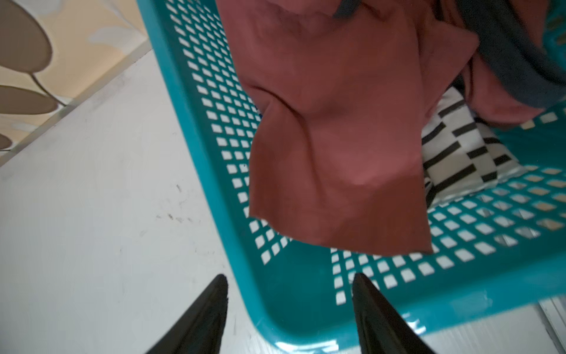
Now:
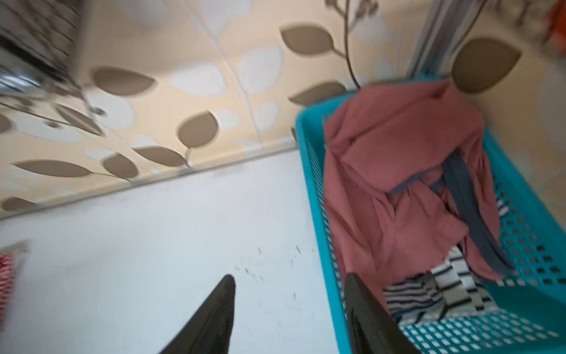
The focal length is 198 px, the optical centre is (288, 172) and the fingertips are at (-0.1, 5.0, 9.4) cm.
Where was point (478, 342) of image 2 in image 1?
[490, 236]
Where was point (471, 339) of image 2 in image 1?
[476, 232]
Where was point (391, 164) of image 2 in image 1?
out of view
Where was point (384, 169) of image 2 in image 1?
out of view
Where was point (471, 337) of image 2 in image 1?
[475, 228]
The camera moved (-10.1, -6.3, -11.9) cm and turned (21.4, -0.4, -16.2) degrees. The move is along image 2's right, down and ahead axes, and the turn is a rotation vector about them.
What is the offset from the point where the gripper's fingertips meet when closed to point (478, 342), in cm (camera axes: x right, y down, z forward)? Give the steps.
In image 1: (490, 236)
Lens distortion: small, but non-square pixels can throw off triangulation
Estimated depth ≈ 20.4 cm
Right of the camera ≈ 19.6 cm
Down from the camera ≈ 16.4 cm
Offset = (right, down, depth) − fingertips = (19.6, 16.4, 20.4) − (-0.1, 5.0, 9.4) = (19.7, 11.4, 11.0) cm
Is that point where the fingertips would close? no
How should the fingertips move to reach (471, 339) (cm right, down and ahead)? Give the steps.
In image 1: (476, 232)
Lens distortion: small, but non-square pixels can throw off triangulation
Estimated depth ≈ 21.2 cm
Right of the camera ≈ 19.5 cm
Down from the camera ≈ 16.8 cm
Offset = (right, down, depth) − fingertips = (19.5, 16.8, 21.2) − (-0.1, 5.0, 9.4) = (19.6, 11.8, 11.8) cm
Is that point where the fingertips would close? no
